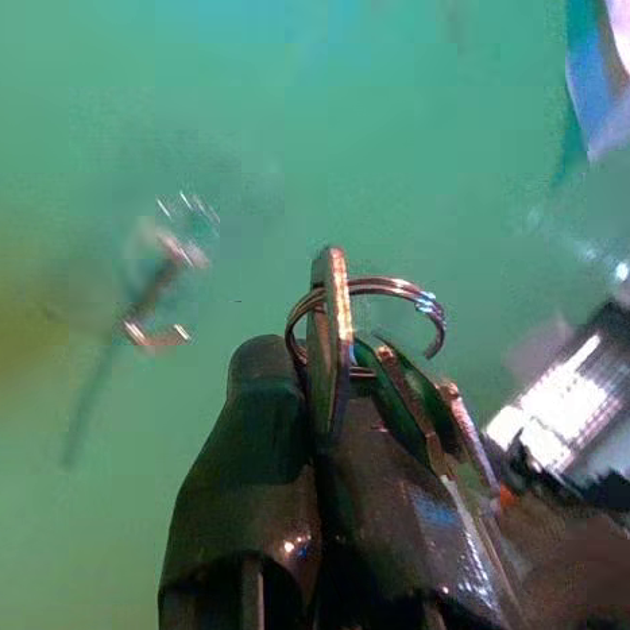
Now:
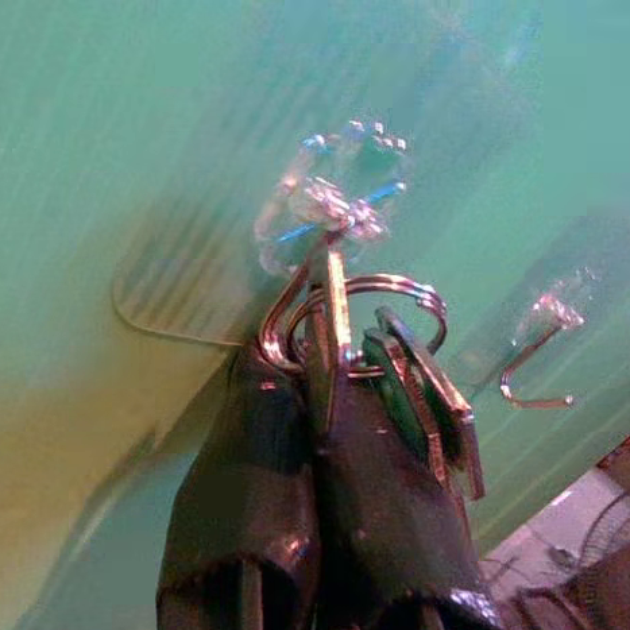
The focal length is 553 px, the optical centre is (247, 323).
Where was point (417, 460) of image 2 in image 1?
on the gripper
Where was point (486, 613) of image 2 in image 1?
on the gripper
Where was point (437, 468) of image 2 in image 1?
on the gripper
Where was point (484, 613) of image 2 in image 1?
on the gripper
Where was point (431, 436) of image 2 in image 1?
on the gripper
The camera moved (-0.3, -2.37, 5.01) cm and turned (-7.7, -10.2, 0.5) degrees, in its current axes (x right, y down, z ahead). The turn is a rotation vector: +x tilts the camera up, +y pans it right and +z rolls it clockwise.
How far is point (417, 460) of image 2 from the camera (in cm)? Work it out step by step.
In image 1: it moves with the camera, so can't triangulate
Estimated depth ≈ 7.0 cm
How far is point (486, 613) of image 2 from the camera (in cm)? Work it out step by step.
In image 1: it moves with the camera, so can't triangulate
Estimated depth ≈ 5.5 cm
